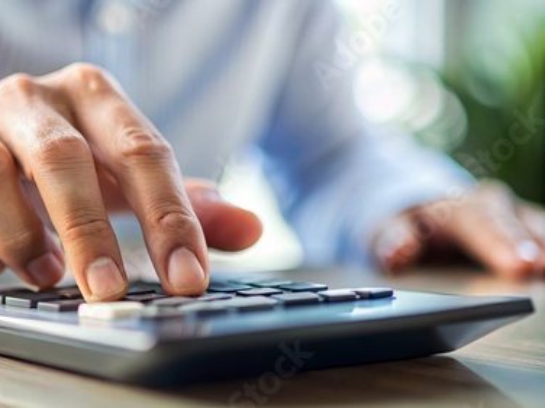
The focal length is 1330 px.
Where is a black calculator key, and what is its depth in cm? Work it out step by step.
Pixel: (31, 298)
Edges: (5, 301), (60, 295)
Apparent size = sqrt((60 - 5)^2 + (301 - 295)^2) = 55 px
Real size ≈ 1.9 cm
Depth = focal length * real size / apparent size = 1330 * 1.9 / 55 = 45.9 cm
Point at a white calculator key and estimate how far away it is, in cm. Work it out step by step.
Pixel: (109, 310)
Edges: (77, 311), (144, 307)
Apparent size = sqrt((144 - 77)^2 + (311 - 307)^2) = 67 px
Real size ≈ 2.0 cm
Depth = focal length * real size / apparent size = 1330 * 2.0 / 67 = 39.7 cm
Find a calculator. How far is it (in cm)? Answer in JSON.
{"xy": [203, 326], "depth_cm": 38.3}
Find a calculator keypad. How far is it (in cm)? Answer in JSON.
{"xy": [183, 307], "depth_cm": 41.2}
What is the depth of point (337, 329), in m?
0.398
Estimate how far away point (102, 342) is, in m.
0.387
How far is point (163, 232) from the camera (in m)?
0.476
